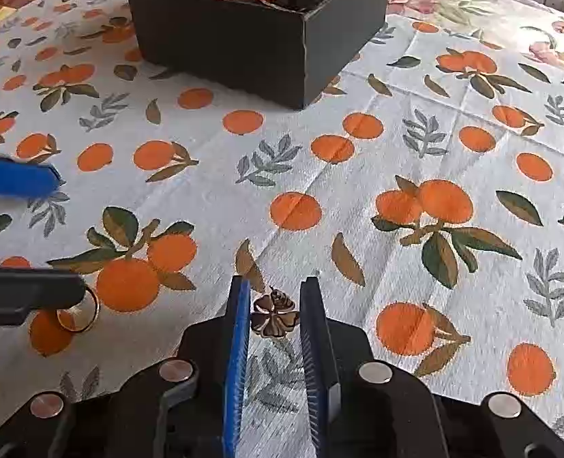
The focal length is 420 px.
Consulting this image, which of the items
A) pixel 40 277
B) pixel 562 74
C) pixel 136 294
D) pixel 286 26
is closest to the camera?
pixel 40 277

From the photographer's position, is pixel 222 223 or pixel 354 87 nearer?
pixel 222 223

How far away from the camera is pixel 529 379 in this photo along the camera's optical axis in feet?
0.42

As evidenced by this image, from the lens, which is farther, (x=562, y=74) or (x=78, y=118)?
(x=562, y=74)

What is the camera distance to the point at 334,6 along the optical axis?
0.626 ft

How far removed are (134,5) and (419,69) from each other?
0.18 m

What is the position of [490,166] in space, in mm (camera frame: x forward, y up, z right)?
(190, 29, 104)

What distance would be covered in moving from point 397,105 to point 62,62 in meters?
0.24

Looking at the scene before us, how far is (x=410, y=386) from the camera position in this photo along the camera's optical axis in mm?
77

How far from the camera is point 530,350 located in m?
0.13

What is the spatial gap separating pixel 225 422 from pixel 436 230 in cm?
12.7

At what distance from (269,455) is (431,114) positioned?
186 mm

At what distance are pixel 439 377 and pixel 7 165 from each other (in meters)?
0.19

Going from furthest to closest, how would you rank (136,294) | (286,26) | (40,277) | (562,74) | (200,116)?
1. (562,74)
2. (200,116)
3. (286,26)
4. (136,294)
5. (40,277)

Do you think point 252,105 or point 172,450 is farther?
point 252,105

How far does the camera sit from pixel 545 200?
6.95 inches

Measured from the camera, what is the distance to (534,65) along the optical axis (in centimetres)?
24.8

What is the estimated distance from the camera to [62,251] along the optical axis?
16.6 cm

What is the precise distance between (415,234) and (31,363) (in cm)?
16.2

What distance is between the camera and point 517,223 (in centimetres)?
17.0

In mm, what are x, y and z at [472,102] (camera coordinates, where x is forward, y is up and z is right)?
(223, 73, 114)

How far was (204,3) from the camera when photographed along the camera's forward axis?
0.630 ft

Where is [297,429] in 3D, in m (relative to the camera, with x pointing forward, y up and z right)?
(0.124, -0.064, 0.005)
